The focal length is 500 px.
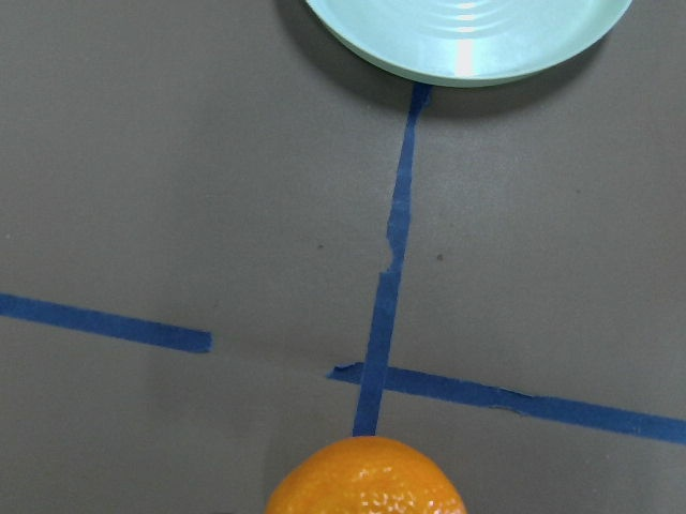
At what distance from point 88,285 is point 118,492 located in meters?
0.089

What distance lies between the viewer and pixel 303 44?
0.832 ft

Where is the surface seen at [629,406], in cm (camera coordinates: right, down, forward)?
(12.2, 6.5, 21.2)

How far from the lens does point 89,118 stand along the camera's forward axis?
0.243 meters

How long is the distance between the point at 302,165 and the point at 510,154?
100 mm

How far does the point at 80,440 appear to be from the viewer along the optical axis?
20.8 cm

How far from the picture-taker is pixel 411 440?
20.8 cm

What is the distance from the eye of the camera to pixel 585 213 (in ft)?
0.761

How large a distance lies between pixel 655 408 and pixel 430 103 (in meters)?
0.171

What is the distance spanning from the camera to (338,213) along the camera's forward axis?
23.2 cm

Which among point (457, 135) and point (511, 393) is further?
point (457, 135)

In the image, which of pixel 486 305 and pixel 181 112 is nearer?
pixel 486 305

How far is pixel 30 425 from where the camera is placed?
0.209 meters

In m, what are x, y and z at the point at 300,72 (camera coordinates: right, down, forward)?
(-0.022, -0.092, 0.250)

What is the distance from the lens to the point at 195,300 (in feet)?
0.729

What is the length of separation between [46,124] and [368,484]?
223 mm

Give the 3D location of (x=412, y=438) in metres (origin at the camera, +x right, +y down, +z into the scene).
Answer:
(0.028, 0.077, 0.208)

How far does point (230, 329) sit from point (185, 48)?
5.74 inches

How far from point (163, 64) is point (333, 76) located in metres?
0.087

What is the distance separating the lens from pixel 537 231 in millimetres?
230
